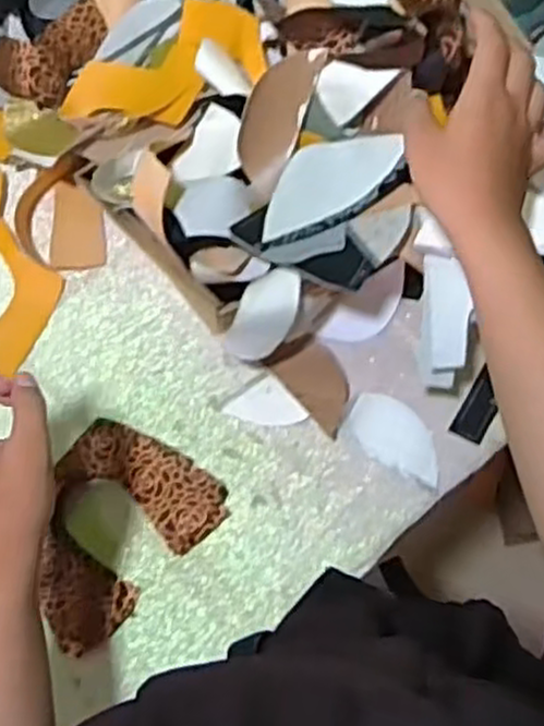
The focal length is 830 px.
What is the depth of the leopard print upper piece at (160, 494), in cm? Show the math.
Opposite edges: (218, 479), (57, 645)
Real size ≈ 18.3 cm
Size in the image = sqrt((218 - 57)^2 + (645 - 479)^2) = 231 px
Depth = focal length * real size / size in the image = 830 * 18.3 / 231 = 65.8 cm
